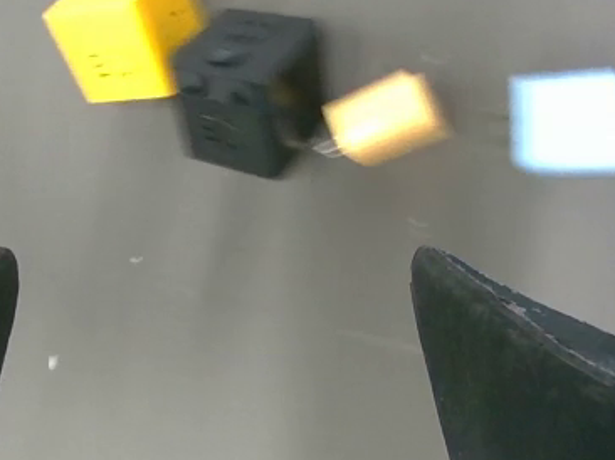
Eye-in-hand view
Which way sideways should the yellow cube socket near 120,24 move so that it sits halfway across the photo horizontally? right
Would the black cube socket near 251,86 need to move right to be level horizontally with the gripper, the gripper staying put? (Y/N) N
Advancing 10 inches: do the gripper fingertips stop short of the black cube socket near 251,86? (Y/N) N
